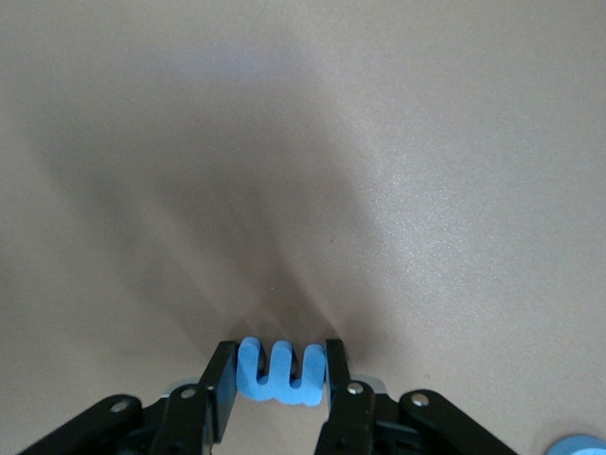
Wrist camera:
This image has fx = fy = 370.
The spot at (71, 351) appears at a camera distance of 16 cm.
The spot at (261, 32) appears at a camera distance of 14 cm.
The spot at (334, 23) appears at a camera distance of 14 cm.
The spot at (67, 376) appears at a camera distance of 16 cm.
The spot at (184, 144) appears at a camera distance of 15 cm.
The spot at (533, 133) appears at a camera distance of 14 cm.
